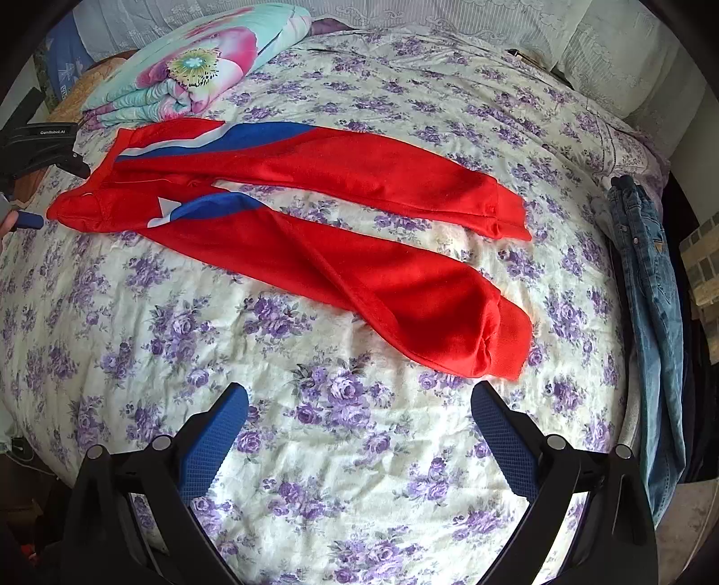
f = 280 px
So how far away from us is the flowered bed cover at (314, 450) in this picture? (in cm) Close to 19.4cm.
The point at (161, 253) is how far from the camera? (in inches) It's 9.4in away.
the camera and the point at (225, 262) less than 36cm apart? Yes.
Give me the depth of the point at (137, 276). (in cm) Its depth is about 22.6cm.
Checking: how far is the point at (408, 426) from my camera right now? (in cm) The depth is 21.0cm.
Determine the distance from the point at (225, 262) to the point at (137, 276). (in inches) Roughly 4.5in.
